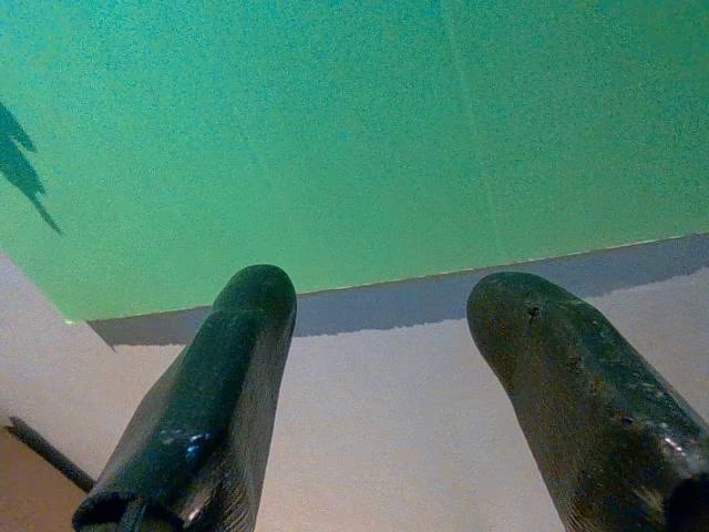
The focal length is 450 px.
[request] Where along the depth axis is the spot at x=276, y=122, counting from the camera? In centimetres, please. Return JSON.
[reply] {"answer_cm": 24.8}
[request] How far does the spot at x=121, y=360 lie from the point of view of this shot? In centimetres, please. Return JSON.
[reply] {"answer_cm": 47.0}
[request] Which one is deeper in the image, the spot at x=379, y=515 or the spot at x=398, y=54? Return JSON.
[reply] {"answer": "spot at x=379, y=515"}
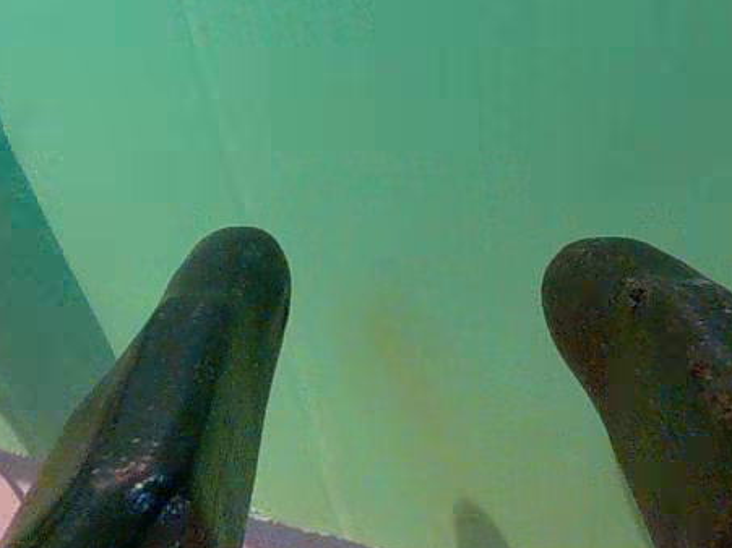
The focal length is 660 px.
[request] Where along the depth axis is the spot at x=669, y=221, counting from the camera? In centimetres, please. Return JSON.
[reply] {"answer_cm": 10.2}
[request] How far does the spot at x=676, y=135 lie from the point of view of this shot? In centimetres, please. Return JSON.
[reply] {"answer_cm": 9.6}
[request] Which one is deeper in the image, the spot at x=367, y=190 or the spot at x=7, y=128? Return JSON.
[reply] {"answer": "spot at x=7, y=128"}
